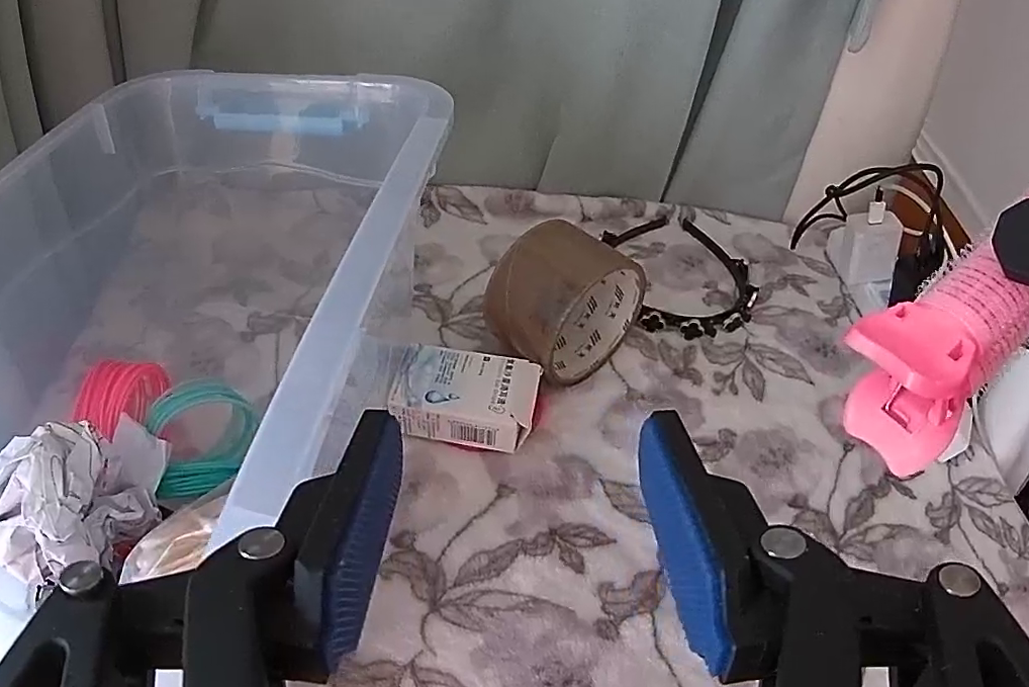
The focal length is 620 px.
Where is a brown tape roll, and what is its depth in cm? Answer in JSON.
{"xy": [560, 298], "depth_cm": 32.8}
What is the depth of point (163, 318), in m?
0.38
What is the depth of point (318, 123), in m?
0.32
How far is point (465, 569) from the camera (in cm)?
26.8
